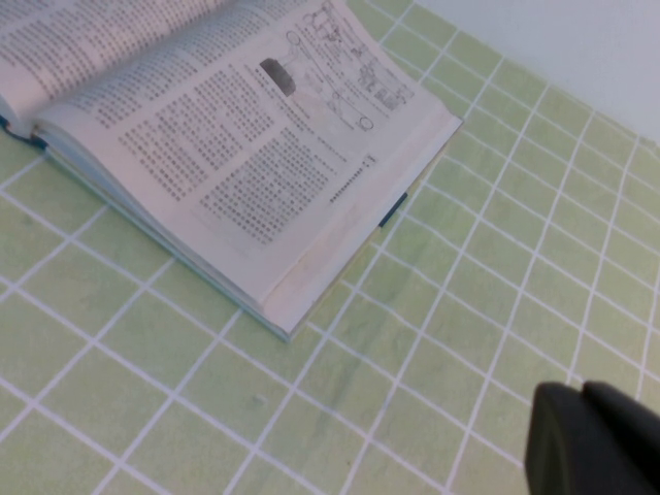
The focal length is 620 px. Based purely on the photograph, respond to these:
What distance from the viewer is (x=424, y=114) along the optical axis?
1.603 feet

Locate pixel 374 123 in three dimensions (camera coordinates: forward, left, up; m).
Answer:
(0.459, -0.035, 0.101)

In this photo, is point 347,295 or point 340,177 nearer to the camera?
point 347,295

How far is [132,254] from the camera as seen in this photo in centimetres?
33.9

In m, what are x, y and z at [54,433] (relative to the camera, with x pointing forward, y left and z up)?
(0.277, 0.120, -0.076)

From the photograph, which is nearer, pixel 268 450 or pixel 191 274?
pixel 268 450

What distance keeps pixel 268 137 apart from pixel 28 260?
162 mm

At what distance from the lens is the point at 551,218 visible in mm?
477

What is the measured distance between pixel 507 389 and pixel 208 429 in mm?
179

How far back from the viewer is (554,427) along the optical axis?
100 millimetres

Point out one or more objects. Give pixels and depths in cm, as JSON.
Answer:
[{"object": "book", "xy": [310, 279], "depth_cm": 36.5}]

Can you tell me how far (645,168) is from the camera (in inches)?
21.88

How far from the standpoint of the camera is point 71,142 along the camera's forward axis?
33.7cm

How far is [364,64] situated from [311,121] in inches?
3.52

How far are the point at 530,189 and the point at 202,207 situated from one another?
26.6 centimetres

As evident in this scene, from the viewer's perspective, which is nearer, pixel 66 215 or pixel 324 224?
pixel 66 215

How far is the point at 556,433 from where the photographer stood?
0.322 ft

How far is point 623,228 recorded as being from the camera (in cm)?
49.8
